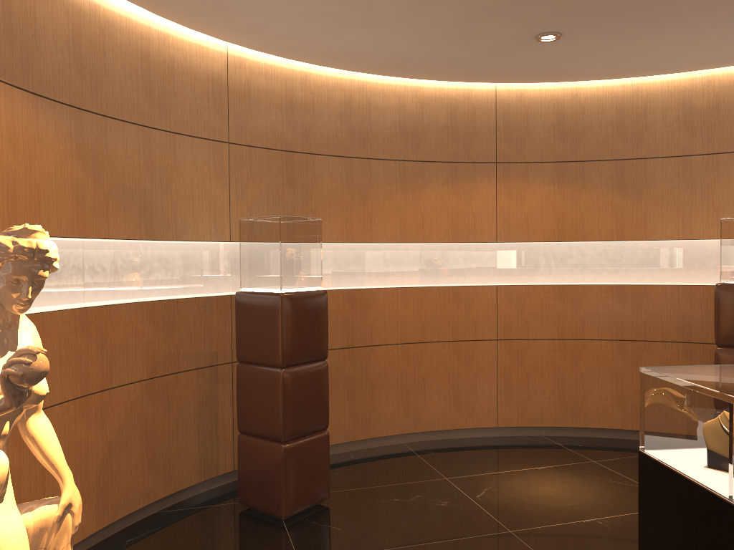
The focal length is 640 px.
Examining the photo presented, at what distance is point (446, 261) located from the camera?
19.4 feet

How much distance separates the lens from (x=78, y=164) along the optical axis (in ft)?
12.0

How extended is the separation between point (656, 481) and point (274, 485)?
2.38 m

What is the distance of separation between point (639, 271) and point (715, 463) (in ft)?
12.4

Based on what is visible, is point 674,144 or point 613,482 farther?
point 674,144

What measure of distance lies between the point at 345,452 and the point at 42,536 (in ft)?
12.1

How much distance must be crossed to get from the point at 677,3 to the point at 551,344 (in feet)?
10.1

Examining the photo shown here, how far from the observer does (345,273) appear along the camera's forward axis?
5.54 m

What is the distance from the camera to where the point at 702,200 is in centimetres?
560

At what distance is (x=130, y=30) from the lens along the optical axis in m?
4.05

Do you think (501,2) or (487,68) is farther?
(487,68)

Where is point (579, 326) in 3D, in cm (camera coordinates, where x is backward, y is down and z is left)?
(-595, 48, -199)

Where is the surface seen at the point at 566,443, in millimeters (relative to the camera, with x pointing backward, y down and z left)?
(-5820, 1546, -1828)

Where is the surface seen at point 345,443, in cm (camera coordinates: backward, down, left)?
(-563, 150, 19)

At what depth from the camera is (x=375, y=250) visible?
568cm

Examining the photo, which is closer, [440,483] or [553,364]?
[440,483]

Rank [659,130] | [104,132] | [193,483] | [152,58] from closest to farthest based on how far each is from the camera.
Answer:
[104,132] < [152,58] < [193,483] < [659,130]

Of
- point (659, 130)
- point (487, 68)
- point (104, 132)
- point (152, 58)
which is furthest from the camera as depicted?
point (659, 130)

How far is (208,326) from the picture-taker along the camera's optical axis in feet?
15.3

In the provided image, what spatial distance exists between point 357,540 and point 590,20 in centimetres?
371

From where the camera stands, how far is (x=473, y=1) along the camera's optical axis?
3.95 meters

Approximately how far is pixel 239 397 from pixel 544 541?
214cm

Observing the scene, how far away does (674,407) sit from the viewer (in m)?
2.57
